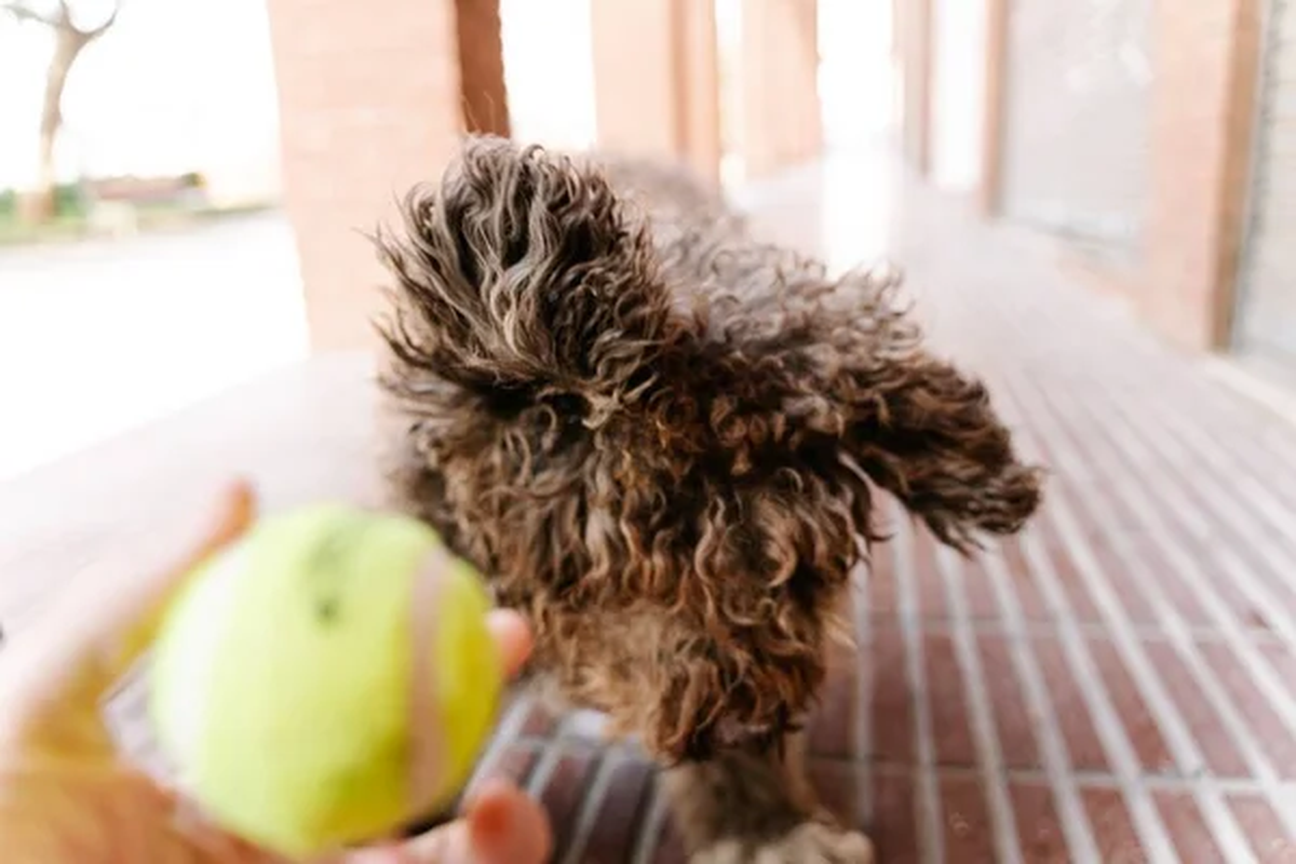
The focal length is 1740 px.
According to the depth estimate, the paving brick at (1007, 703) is 1.41 metres from the camera.
